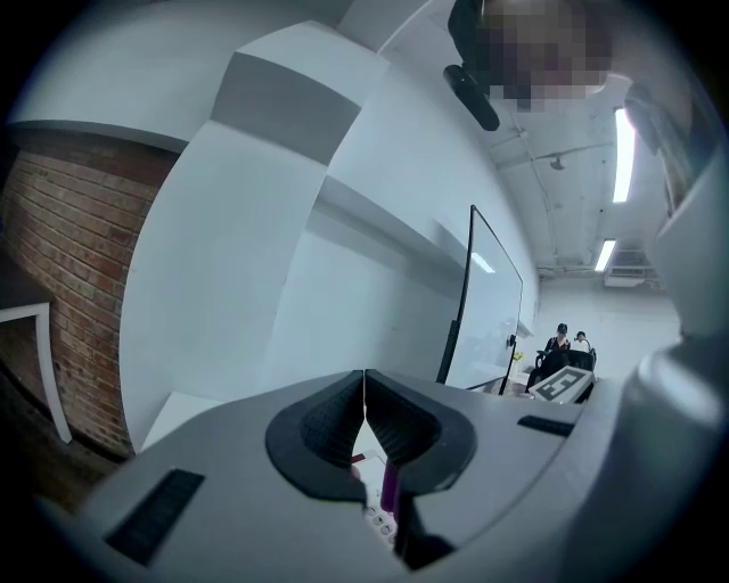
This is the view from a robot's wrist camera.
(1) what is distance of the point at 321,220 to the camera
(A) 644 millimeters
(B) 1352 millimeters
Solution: A
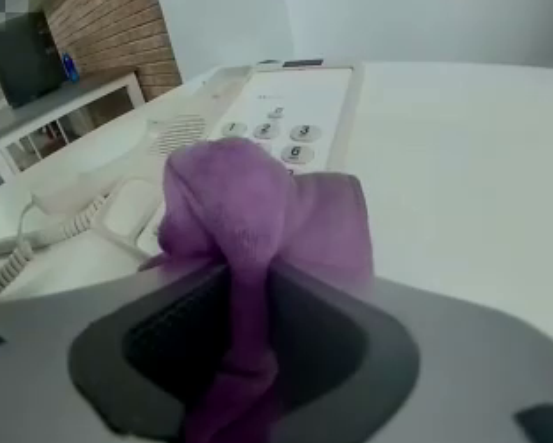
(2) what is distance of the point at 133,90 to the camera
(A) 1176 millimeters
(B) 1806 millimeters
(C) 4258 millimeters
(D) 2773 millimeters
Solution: A
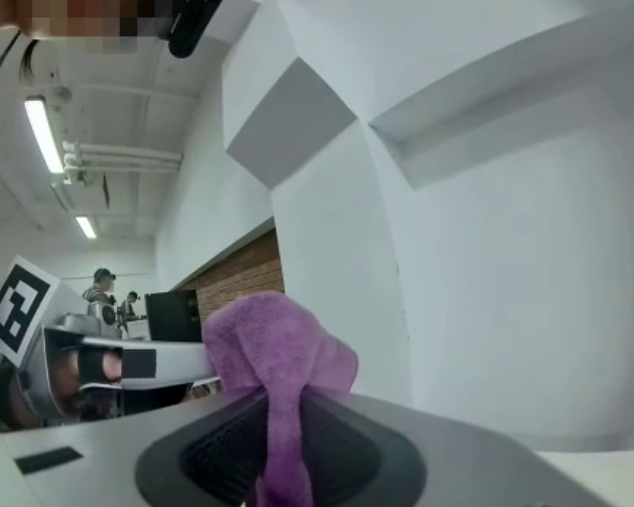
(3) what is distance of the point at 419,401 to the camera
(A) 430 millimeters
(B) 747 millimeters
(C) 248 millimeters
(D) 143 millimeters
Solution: A
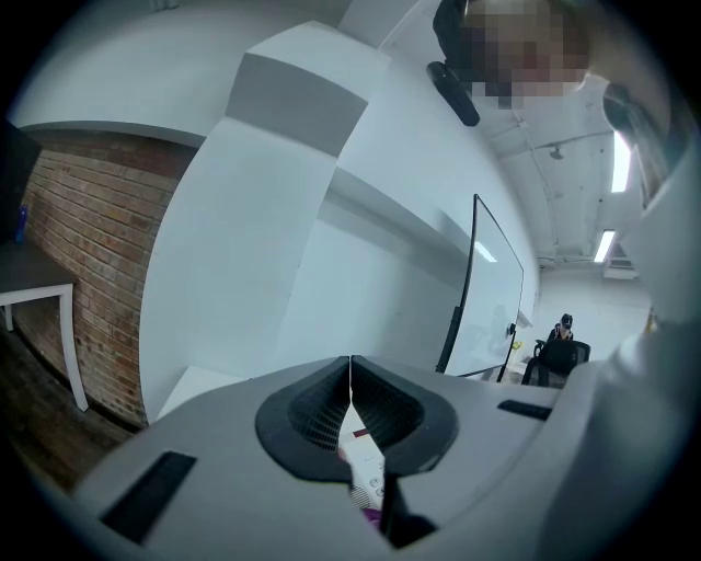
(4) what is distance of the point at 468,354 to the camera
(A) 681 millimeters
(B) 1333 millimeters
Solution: A
